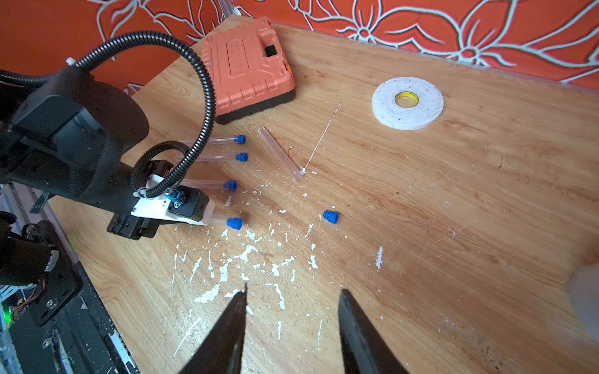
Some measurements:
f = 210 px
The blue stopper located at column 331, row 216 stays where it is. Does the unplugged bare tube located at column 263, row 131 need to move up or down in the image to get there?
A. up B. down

B.

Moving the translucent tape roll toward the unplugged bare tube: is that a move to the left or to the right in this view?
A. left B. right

A.

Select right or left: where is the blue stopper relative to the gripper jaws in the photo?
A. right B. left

A.

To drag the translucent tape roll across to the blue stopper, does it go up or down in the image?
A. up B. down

B.

